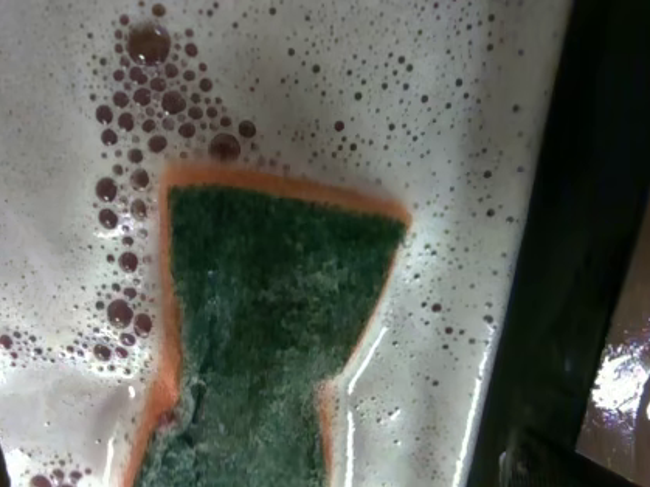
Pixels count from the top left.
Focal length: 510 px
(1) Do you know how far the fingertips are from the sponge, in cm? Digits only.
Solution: 4.5
